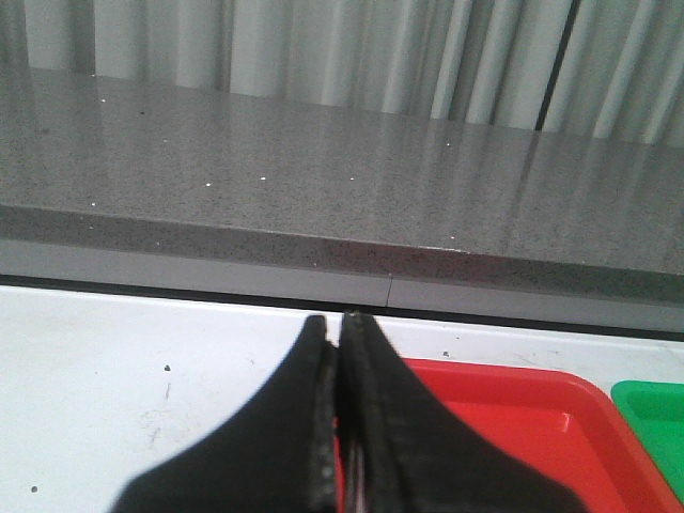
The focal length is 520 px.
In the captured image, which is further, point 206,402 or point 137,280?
point 137,280

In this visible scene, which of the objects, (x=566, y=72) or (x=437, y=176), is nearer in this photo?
(x=437, y=176)

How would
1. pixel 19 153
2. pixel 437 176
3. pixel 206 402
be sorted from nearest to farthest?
pixel 206 402 < pixel 19 153 < pixel 437 176

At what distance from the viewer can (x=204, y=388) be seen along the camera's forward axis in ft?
1.555

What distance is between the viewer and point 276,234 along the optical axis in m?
0.560

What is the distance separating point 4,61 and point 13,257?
78.0 cm

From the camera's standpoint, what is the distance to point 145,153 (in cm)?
73.2

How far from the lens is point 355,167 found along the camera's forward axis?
79.6cm

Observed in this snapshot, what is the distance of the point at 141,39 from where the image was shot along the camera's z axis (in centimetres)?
112.2

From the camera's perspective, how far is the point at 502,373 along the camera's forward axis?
0.491 metres

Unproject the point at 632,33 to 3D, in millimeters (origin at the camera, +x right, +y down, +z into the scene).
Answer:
(593, -409, 1084)

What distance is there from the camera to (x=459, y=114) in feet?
3.923

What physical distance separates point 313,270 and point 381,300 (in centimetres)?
8.8

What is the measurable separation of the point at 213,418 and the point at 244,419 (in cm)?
40.2

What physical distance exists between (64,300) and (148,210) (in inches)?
5.11

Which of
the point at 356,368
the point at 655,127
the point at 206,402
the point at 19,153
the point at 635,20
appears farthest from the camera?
the point at 655,127

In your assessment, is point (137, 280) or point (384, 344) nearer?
point (384, 344)

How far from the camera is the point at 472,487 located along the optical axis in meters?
0.061

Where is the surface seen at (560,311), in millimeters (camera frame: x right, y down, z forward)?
(257, 93, 623)

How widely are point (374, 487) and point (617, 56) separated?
1259 millimetres

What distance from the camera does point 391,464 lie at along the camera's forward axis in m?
0.068

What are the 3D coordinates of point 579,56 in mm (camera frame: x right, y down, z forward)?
(499, -372, 1113)

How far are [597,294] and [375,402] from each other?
596 millimetres
